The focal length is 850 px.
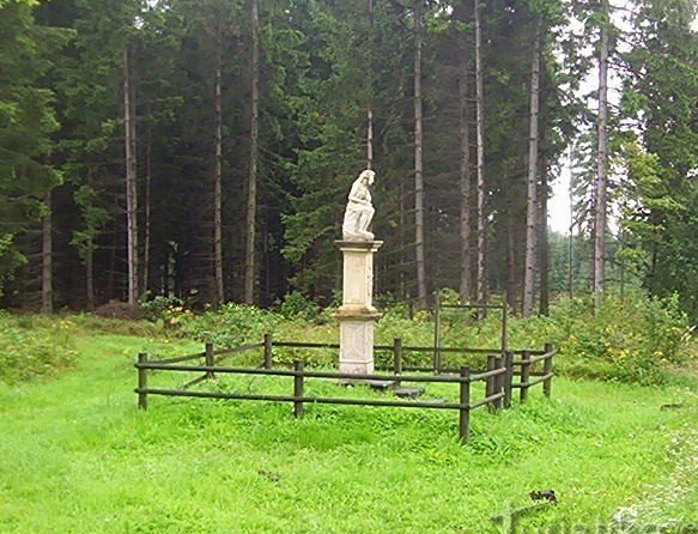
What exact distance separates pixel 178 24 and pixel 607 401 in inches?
917

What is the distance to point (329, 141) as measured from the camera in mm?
30949

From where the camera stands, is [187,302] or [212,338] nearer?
[212,338]

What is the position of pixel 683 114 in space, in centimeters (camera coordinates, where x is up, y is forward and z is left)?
(473, 2678, -1033)

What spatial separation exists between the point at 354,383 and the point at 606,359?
8.47 meters

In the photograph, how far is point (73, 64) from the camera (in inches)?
1179

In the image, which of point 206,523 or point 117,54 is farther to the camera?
point 117,54

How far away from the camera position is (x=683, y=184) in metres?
27.2

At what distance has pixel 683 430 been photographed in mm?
11930

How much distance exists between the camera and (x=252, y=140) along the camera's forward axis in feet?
102

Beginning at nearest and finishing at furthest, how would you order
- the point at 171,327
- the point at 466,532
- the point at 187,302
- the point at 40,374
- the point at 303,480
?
1. the point at 466,532
2. the point at 303,480
3. the point at 40,374
4. the point at 171,327
5. the point at 187,302

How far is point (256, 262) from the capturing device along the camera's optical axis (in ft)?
124

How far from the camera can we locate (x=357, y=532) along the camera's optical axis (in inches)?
308

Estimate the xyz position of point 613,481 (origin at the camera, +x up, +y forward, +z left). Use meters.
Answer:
(-2.37, 9.53, -2.91)

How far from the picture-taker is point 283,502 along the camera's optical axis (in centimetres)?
871

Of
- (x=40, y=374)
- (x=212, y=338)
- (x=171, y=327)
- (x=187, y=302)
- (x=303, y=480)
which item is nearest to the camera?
(x=303, y=480)

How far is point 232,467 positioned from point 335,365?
8160mm

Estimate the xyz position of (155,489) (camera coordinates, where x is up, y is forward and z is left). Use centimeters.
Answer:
(-235, 896, 205)

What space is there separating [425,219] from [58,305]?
49.8ft

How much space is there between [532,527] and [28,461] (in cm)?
575

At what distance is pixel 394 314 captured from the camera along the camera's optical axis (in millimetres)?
24062

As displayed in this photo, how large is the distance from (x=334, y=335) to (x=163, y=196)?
17.0 m
